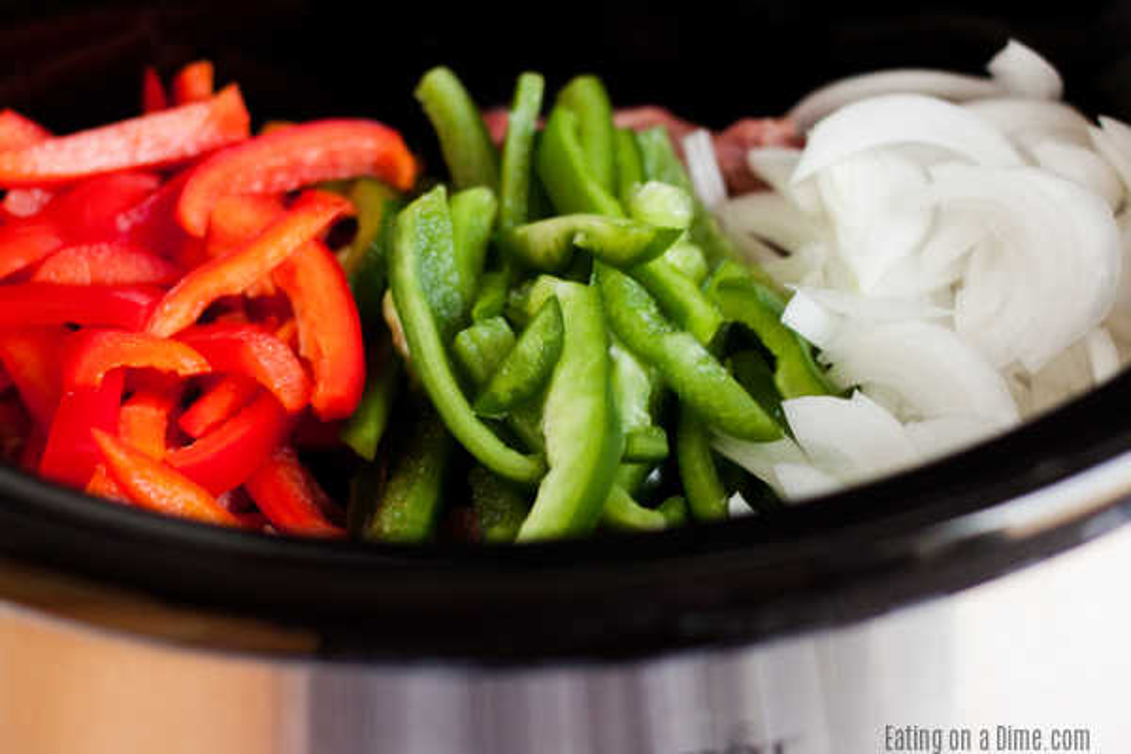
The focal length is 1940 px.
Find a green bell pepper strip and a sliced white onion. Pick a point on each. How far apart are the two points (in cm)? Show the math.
Green bell pepper strip: at (428, 338), depth: about 48.4 cm
Sliced white onion: at (903, 131), depth: about 53.1 cm
Gap across the image: about 13.9 cm
Depth gap = 53.1 - 48.4 = 4.7 cm
Straight-line distance = sqrt(gap across the image^2 + depth gap^2) = sqrt(13.9^2 + 4.7^2) = 14.7 cm
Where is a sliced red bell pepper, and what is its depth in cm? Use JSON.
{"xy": [296, 164], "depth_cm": 55.3}
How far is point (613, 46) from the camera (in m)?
0.645
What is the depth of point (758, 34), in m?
0.633
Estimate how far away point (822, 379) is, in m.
0.495
